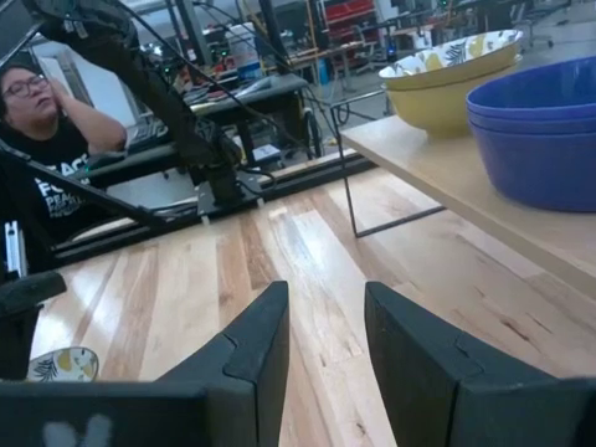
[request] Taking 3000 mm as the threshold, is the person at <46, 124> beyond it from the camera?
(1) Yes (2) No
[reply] (2)
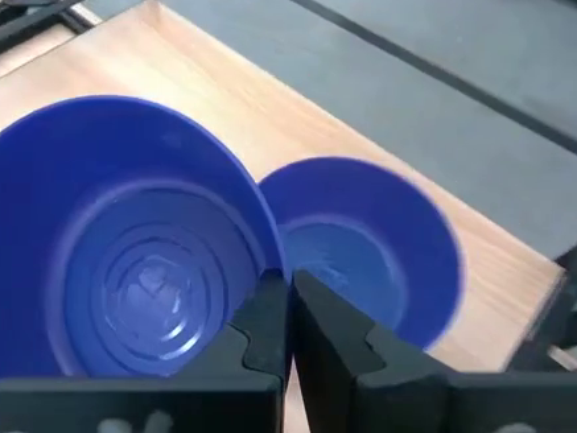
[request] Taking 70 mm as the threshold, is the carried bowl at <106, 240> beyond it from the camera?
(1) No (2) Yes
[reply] (2)
